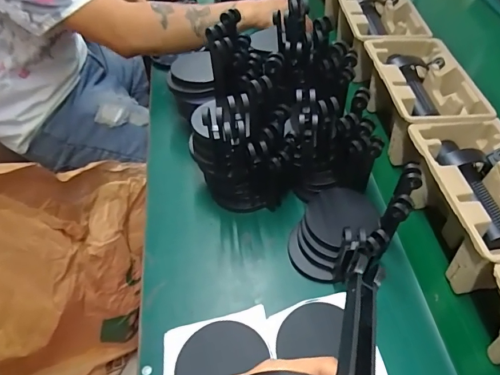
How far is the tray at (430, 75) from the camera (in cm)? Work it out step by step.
Edge pixels: (369, 110), (495, 111)
Real size ≈ 21.6 cm
Size in the image = sqrt((495 - 369)^2 + (111 - 110)^2) = 126 px
Focal length ≈ 400 px
Depth = focal length * real size / size in the image = 400 * 21.6 / 126 = 68.6 cm
